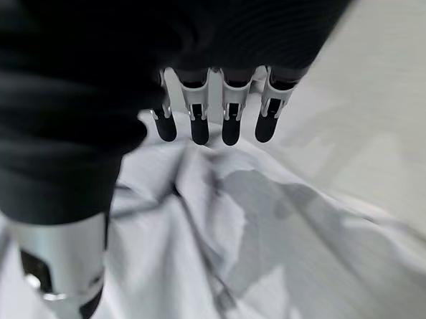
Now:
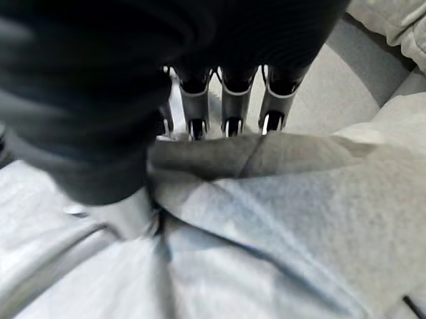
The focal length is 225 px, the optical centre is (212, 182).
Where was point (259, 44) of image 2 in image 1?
on the gripper
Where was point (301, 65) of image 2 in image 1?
on the gripper
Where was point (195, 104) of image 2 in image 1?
on the gripper
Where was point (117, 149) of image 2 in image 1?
on the gripper
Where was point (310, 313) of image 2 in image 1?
[136, 199]
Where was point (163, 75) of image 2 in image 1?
on the gripper
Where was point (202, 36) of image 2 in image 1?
on the gripper
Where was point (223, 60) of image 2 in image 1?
on the gripper
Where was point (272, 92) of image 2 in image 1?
on the gripper
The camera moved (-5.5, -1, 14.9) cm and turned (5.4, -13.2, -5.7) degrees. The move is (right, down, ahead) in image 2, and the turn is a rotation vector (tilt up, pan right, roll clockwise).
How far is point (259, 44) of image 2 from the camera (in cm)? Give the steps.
Match in image 1: it moves with the camera, so can't triangulate
Estimated depth: about 6.6 cm
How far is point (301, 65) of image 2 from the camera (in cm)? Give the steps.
Match in image 1: it moves with the camera, so can't triangulate
Estimated depth: about 7.7 cm
